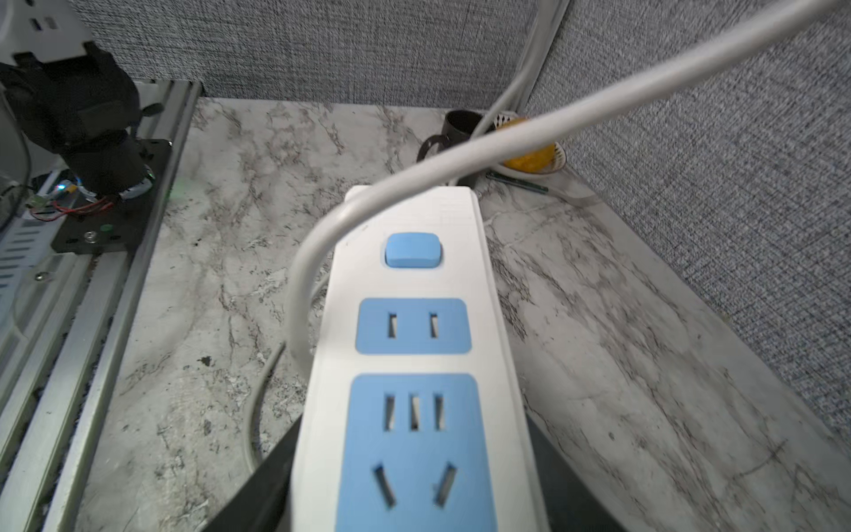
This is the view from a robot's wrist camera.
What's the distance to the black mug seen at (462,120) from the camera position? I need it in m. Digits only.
0.500
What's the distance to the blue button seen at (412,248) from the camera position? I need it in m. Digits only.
0.098
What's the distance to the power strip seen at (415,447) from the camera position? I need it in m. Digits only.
0.064
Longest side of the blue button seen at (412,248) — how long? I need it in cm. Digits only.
1.8
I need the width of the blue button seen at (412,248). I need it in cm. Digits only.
1.2
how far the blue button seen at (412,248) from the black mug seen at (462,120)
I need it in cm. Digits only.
46.2
